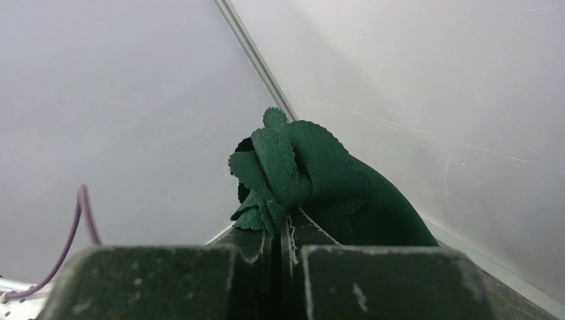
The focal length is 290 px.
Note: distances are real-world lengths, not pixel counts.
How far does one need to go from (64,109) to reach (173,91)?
0.27m

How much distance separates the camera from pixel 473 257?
1.593 feet

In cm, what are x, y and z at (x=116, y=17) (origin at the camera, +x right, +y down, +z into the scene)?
(-40.4, -35.5, 70.3)

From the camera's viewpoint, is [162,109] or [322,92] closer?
[322,92]

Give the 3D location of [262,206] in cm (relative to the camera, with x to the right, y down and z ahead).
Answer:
(-0.7, 1.7, 10.7)

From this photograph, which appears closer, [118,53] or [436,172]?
[436,172]

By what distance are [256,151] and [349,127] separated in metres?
0.54

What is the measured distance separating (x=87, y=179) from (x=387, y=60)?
0.81 metres

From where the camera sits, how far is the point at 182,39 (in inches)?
30.34

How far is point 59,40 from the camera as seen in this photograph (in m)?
0.68

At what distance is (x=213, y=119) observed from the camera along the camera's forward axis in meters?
0.87

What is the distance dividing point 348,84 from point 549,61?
31.2 cm

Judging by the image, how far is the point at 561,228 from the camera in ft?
1.04

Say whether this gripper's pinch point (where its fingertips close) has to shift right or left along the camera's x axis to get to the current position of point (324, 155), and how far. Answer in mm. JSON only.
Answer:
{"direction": "right", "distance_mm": 20}

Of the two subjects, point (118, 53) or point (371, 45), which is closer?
point (371, 45)

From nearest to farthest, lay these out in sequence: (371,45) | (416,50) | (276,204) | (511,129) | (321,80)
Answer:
(276,204) → (511,129) → (416,50) → (371,45) → (321,80)

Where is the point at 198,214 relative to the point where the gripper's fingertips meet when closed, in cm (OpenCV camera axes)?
(-27.1, 15.9, 80.0)

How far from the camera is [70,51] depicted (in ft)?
2.27

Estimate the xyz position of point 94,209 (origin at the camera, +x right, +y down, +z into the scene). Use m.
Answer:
(-0.540, 0.139, 0.826)

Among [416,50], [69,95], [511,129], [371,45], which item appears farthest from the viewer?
[69,95]

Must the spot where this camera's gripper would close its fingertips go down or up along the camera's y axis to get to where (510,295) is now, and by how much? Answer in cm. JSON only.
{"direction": "down", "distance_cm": 17.7}

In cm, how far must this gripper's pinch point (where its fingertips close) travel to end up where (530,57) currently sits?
24.6

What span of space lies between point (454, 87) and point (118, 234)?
939 millimetres

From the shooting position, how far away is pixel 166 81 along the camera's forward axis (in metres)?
0.79

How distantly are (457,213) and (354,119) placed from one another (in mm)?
251

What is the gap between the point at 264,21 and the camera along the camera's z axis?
651 mm

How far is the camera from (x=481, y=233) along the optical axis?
453 millimetres
